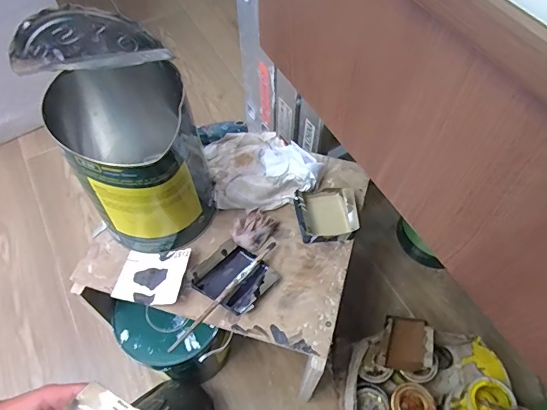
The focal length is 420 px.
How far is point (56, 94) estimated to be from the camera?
476 mm

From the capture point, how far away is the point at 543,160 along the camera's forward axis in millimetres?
181

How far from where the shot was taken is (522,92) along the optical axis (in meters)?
0.174

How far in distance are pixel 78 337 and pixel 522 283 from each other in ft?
2.618

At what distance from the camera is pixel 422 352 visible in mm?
699

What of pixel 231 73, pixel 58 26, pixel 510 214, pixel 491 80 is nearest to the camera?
pixel 491 80

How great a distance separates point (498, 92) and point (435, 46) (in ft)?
0.129

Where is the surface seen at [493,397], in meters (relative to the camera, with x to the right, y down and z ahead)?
(0.357, 0.313, 0.675)

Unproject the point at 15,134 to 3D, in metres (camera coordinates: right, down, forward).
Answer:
(-0.641, -0.174, 1.033)

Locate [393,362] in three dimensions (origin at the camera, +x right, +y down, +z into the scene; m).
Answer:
(0.206, 0.268, 0.710)

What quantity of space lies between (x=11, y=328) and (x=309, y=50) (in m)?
0.816

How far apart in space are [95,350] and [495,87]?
2.666ft

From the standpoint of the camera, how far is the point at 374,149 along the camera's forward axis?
29.8 cm

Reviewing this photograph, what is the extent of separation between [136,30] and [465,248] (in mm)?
318

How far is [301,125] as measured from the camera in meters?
0.700

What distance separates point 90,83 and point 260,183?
0.251 metres

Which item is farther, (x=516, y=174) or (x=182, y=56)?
(x=182, y=56)

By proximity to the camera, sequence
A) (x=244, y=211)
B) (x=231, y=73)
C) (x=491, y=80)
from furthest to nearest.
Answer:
(x=231, y=73), (x=244, y=211), (x=491, y=80)

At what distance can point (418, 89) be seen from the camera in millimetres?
232

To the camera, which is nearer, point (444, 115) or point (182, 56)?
point (444, 115)

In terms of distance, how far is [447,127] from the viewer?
22.4 cm

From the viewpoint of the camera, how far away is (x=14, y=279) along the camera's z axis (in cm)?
87.1

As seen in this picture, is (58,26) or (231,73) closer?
(58,26)
